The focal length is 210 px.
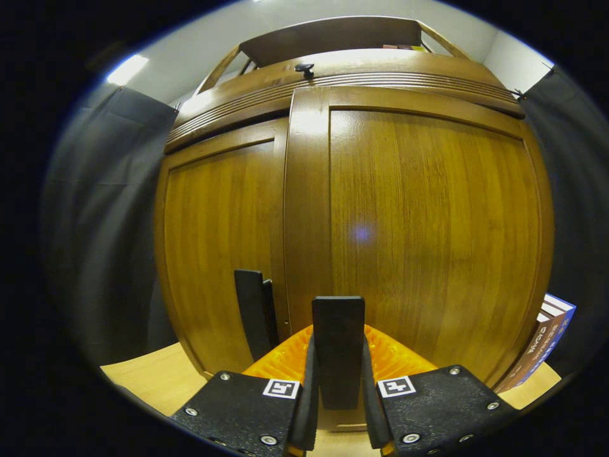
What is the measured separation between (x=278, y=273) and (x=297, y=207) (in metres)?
0.085

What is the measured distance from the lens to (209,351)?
0.846 ft

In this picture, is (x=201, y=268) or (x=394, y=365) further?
(x=201, y=268)

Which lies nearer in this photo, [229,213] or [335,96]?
[335,96]

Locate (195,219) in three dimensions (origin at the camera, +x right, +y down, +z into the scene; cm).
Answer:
(-15.1, -1.4, 25.0)

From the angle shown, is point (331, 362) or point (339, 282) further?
point (339, 282)

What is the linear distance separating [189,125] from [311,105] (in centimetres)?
23.6

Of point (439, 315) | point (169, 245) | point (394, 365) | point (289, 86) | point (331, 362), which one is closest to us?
point (394, 365)

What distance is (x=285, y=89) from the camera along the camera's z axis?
0.664 ft

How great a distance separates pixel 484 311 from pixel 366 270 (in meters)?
0.141

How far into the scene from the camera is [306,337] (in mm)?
118

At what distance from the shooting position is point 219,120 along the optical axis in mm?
234

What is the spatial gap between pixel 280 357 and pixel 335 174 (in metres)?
0.152

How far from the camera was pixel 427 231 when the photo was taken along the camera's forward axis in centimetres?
14.2

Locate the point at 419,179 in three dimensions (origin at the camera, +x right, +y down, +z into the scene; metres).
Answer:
(0.093, -0.046, 0.143)

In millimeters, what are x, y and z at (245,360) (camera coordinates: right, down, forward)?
(-95, 218, 231)

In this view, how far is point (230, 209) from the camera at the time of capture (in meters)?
0.229

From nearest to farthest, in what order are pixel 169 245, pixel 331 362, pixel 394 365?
pixel 394 365 < pixel 331 362 < pixel 169 245

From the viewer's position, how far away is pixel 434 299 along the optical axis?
140mm

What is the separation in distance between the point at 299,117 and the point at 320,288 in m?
0.171

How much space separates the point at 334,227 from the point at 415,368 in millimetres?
124

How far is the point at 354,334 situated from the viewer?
3.98 inches

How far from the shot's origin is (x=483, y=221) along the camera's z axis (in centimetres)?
12.8
